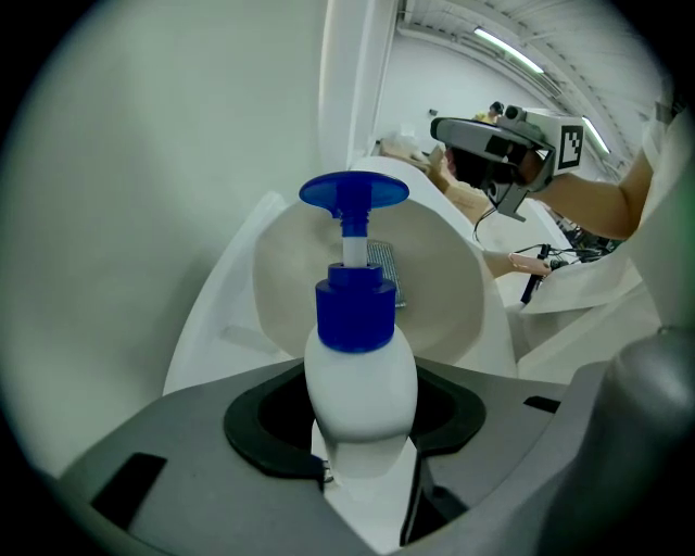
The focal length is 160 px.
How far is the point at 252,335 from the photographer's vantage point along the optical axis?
20.7 centimetres

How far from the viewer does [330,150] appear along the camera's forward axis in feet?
2.722

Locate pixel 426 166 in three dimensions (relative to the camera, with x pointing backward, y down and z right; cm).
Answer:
(-152.1, -122.4, 83.7)

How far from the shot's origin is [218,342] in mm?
184

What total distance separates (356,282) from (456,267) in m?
0.238

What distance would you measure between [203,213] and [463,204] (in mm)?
1982

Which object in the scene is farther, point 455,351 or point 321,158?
point 321,158

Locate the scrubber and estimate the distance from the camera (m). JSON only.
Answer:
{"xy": [389, 272], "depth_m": 0.282}

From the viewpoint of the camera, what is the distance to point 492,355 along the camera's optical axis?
8.19 inches

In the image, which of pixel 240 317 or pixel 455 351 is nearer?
pixel 455 351

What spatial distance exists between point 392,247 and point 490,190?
19.9cm

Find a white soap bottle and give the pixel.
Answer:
(358, 379)

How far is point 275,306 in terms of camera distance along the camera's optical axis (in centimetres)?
16.6

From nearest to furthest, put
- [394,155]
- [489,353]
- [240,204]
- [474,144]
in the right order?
[474,144]
[489,353]
[240,204]
[394,155]

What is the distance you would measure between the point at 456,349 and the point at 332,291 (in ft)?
0.514

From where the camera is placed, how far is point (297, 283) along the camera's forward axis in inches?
8.96

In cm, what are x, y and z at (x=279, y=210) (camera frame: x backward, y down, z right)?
(-32.1, -14.4, -15.0)

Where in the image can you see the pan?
(434, 303)

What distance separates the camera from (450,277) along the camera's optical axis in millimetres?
245

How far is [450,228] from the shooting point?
25.8cm
